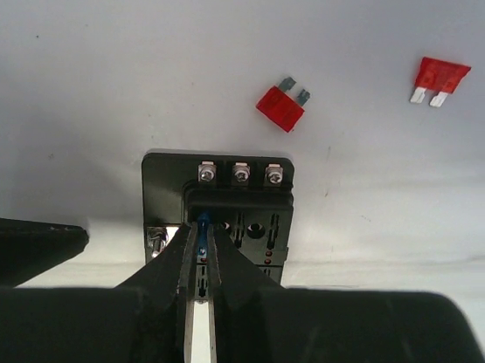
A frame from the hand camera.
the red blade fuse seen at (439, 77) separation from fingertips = 122 mm.
